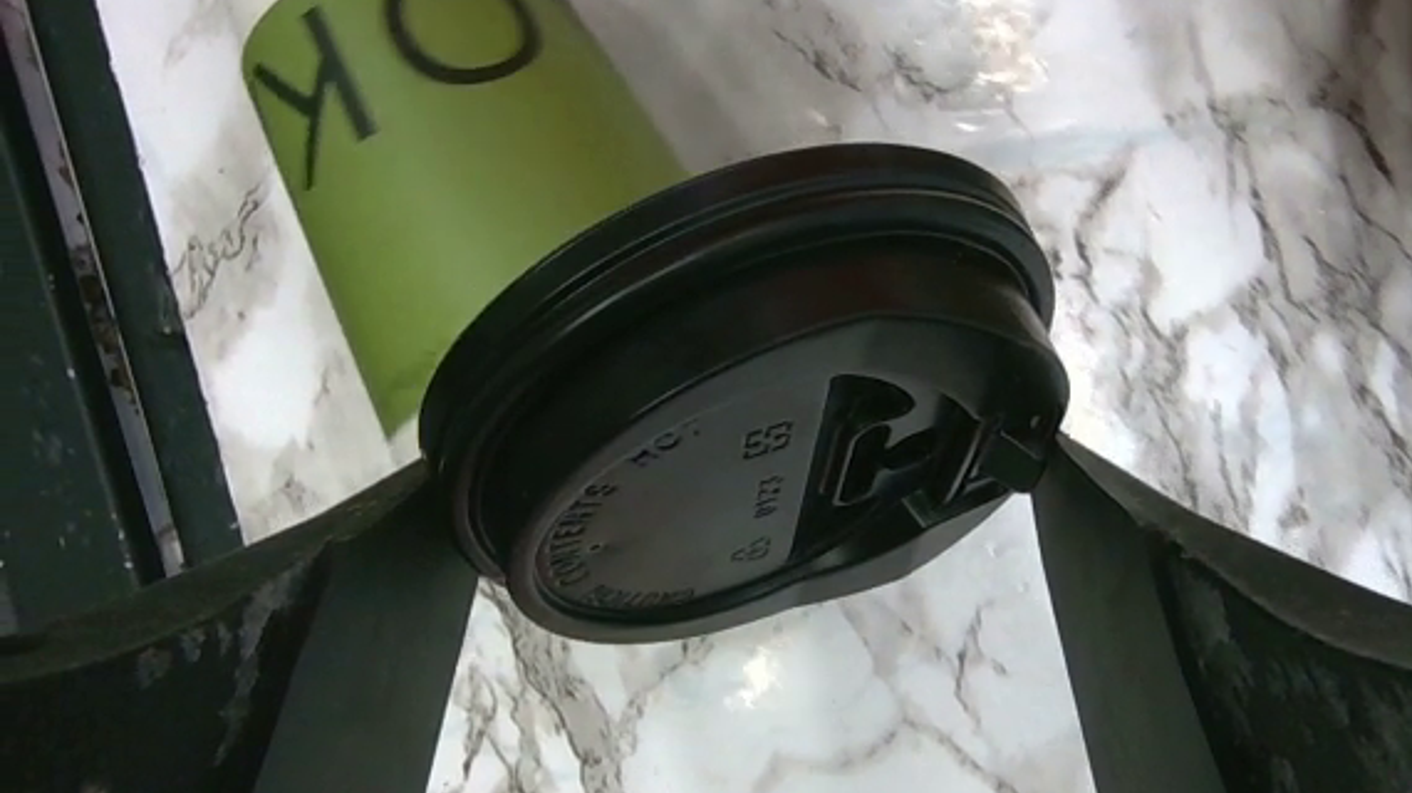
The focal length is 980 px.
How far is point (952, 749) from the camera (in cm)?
25.3
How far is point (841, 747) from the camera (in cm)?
25.7
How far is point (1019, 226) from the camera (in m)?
0.120
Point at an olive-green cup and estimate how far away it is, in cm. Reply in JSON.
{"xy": [454, 130], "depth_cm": 16.4}
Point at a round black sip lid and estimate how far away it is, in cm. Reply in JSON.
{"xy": [734, 410], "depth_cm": 10.8}
